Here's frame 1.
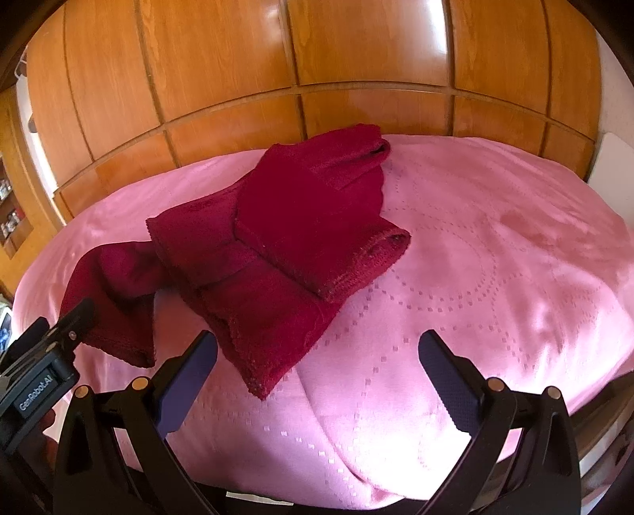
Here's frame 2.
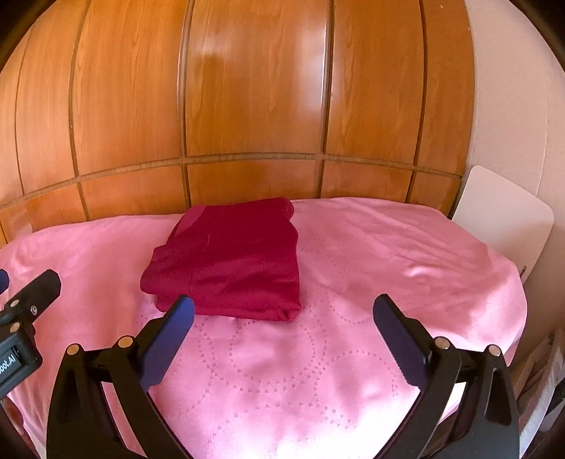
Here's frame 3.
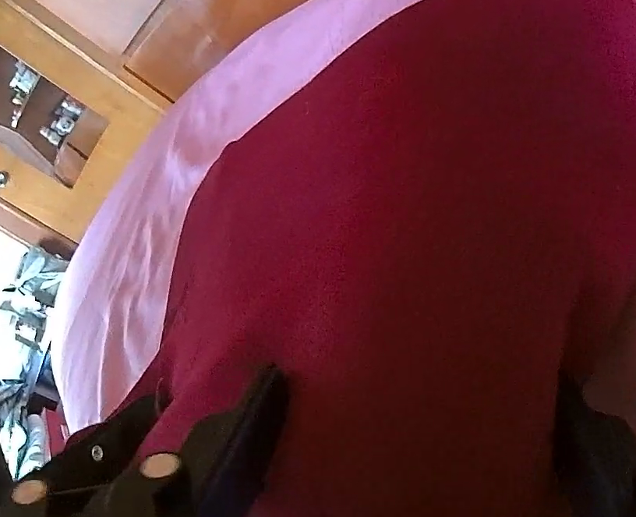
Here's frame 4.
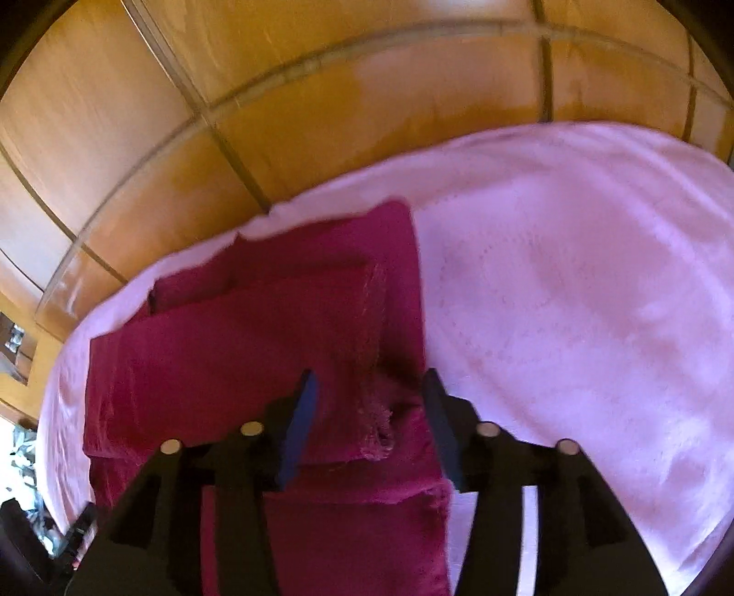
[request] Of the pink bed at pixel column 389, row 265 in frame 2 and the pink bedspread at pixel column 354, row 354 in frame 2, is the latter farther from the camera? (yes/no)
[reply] no
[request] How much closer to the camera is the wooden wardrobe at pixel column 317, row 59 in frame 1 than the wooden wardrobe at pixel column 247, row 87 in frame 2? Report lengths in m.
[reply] 0.170 metres
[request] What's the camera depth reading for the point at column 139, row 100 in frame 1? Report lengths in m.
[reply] 0.285 metres
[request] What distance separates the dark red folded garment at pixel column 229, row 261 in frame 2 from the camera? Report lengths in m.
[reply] 0.291 metres
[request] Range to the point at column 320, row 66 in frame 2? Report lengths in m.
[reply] 0.432 metres
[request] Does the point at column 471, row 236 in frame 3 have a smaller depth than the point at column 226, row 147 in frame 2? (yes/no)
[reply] yes
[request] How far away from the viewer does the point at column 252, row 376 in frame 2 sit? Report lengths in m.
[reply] 0.196 metres
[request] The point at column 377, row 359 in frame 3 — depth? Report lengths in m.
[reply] 0.102 metres
